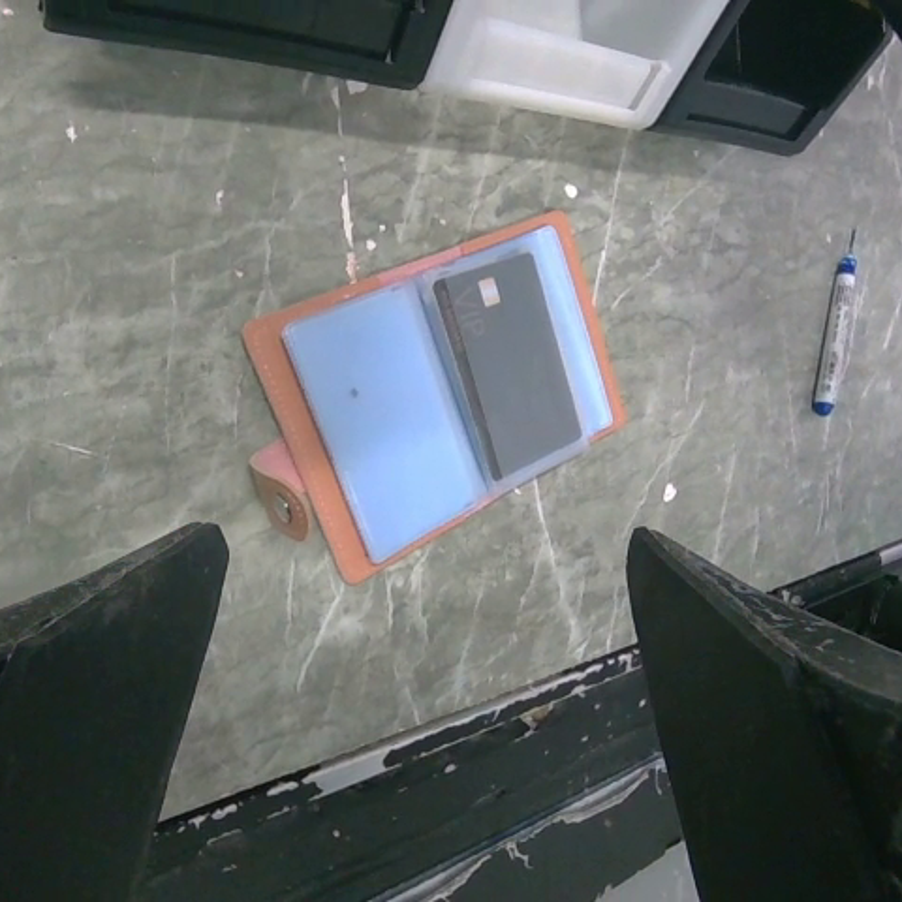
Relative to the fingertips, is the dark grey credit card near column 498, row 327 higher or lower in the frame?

higher

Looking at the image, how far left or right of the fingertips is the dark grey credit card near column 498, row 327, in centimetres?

1.6 to the right

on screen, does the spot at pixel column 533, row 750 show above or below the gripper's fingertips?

below

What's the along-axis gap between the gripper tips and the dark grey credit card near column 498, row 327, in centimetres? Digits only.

15.7

